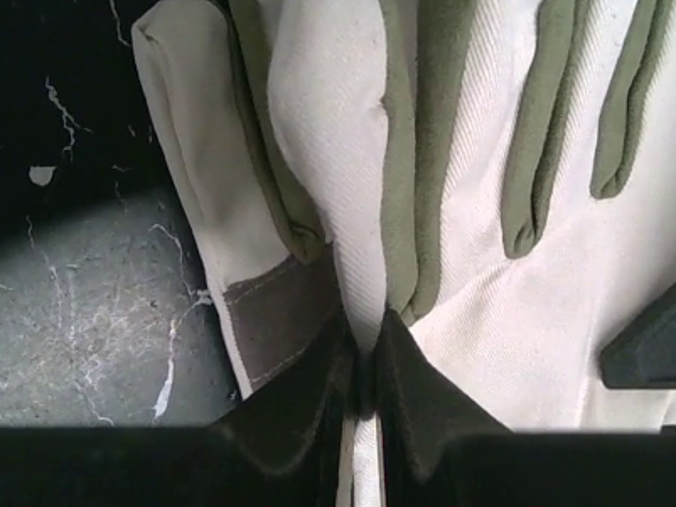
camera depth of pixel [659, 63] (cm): 14.8
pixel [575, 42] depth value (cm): 13.4
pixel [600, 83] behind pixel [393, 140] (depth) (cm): 3.3
